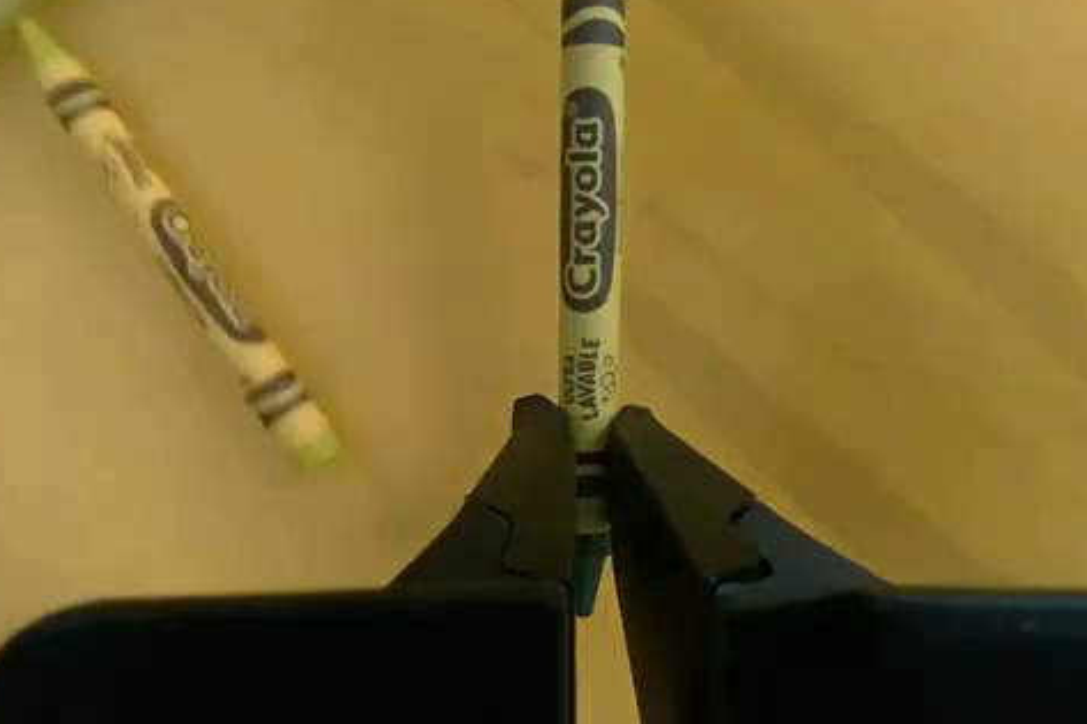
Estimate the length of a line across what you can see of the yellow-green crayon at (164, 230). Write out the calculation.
True span ~ 9.2 cm
Edges: (21, 21), (323, 463)
Apparent span = sqrt((323 - 21)**2 + (463 - 21)**2) = 535 px
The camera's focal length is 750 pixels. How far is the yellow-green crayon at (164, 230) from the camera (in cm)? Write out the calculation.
Depth = focal length * true span / apparent span = 750 * 9.2 / 535 = 12.9 cm
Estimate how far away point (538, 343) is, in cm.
12.2
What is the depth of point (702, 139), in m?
0.118
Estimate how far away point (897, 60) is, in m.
0.114
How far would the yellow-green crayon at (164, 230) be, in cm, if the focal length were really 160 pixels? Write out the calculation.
Depth = focal length * true span / apparent span = 160 * 9.2 / 535 = 2.8 cm
